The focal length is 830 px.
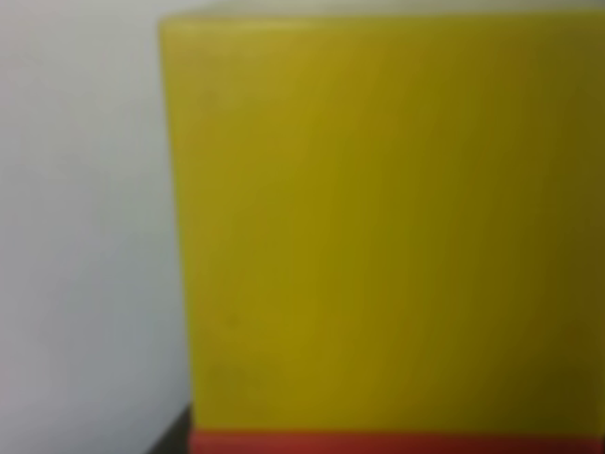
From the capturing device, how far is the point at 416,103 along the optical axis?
7.8cm

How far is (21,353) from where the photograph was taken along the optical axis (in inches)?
5.12

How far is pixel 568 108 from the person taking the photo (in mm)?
77

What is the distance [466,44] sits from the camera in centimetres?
7.6

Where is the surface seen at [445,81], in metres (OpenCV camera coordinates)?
(0.013, -0.014, 0.077)

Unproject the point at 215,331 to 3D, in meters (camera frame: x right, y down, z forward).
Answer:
(-0.009, 0.011, 0.090)

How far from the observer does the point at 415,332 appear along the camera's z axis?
88 mm

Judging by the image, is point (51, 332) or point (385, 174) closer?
point (385, 174)

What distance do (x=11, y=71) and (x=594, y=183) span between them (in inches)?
3.08

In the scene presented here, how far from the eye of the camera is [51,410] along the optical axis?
134mm

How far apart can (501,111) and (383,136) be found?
1.1 centimetres

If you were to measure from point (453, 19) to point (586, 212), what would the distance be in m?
0.023

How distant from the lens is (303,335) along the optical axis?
89 millimetres

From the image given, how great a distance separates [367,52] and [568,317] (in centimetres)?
3.5

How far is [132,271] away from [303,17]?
0.059 metres

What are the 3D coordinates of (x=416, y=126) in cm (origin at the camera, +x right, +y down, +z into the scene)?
(1.1, -1.0, 7.8)

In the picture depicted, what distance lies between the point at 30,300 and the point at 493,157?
77mm

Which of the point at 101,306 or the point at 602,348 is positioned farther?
the point at 101,306

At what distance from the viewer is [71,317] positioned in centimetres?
12.7

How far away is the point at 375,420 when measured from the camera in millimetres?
94

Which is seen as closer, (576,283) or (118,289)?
(576,283)
